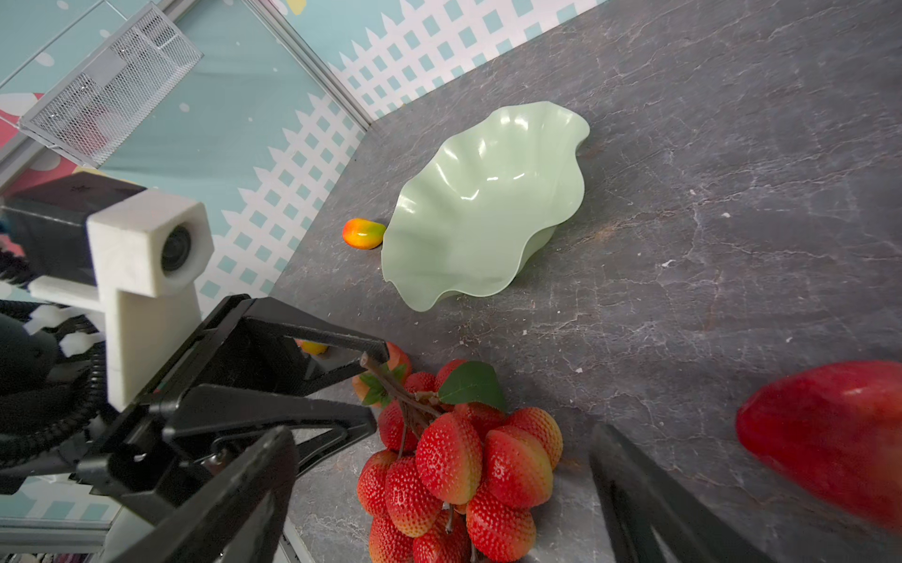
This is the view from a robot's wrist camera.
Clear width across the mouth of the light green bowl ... 20.7 centimeters
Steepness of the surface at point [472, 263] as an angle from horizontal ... 1°
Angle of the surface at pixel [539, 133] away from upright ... 38°
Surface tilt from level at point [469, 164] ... 58°
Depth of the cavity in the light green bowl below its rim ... 5.8 centimeters
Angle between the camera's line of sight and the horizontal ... 41°
